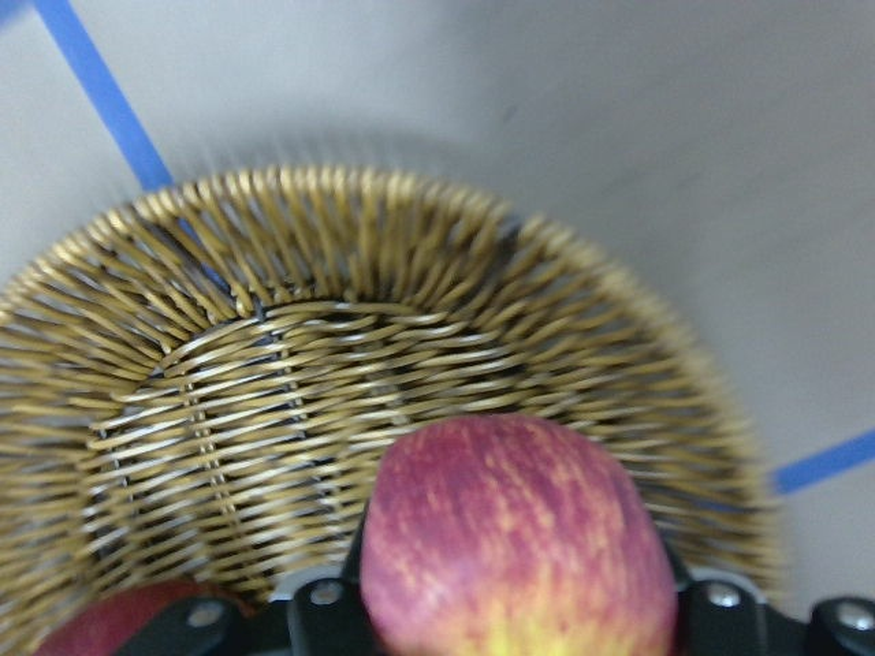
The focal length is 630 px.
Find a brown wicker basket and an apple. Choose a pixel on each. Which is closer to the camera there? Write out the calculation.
Brown wicker basket: pixel (220, 351), depth ≈ 20.5 cm
Apple: pixel (512, 540), depth ≈ 10.0 cm
Depths: 10.0 < 20.5
Closer: apple
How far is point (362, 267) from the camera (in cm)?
19.2
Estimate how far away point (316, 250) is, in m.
0.191
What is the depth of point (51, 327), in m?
0.192
